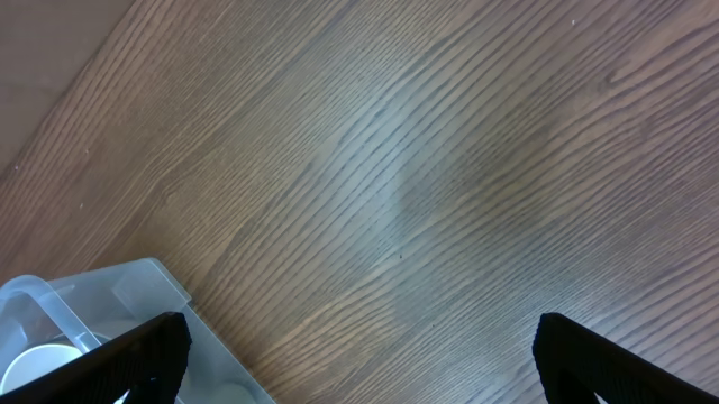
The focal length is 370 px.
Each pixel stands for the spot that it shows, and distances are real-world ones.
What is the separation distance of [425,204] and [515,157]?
0.090 metres

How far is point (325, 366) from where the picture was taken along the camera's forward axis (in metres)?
0.388

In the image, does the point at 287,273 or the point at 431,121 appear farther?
the point at 287,273

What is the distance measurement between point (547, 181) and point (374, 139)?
0.526 feet

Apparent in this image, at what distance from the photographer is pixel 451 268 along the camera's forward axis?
13.74 inches

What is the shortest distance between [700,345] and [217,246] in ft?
1.520

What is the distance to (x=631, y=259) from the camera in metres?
0.317

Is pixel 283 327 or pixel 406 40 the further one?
pixel 283 327

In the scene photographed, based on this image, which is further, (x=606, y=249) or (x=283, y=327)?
(x=283, y=327)

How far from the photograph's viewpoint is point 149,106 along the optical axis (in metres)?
0.390

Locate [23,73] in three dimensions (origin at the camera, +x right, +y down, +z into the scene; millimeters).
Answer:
(-333, -127, 361)

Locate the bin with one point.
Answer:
[114, 296]

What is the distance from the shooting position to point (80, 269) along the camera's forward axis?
436mm

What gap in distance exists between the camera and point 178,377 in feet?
0.301

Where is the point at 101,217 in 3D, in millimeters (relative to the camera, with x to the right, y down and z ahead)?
(-296, 20, 420)

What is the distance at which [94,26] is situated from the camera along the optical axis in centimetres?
37.2

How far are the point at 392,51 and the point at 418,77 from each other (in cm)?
3.5

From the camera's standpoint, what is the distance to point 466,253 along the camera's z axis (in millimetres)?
344
